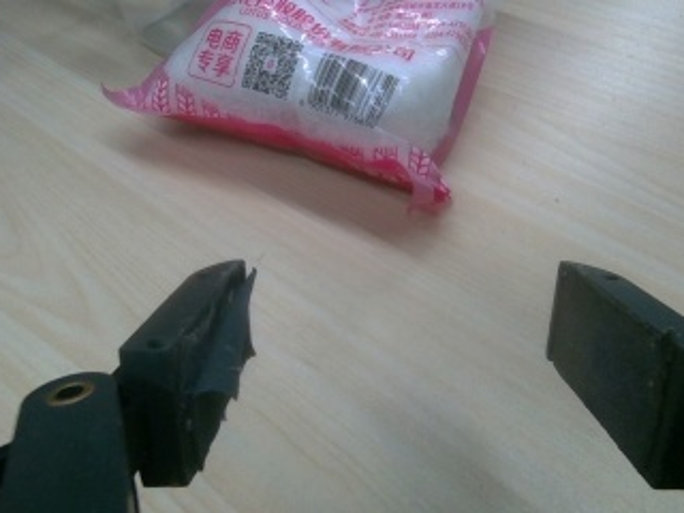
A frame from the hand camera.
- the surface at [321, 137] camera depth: 0.18m.
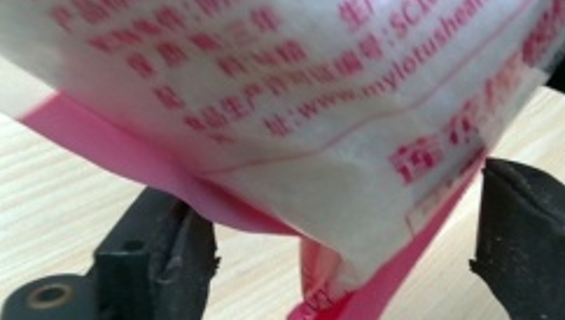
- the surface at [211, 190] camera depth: 0.07m.
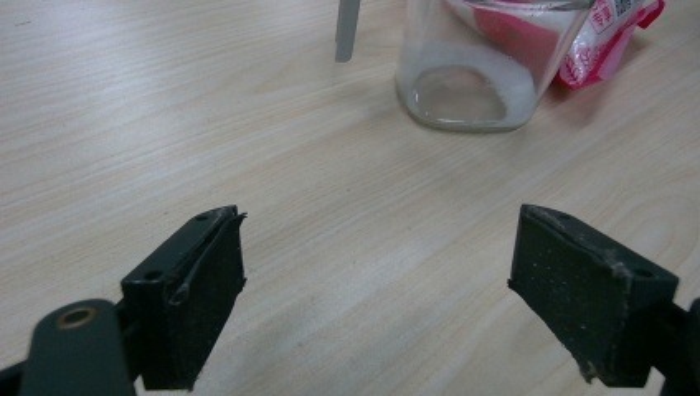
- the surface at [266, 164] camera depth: 0.17m.
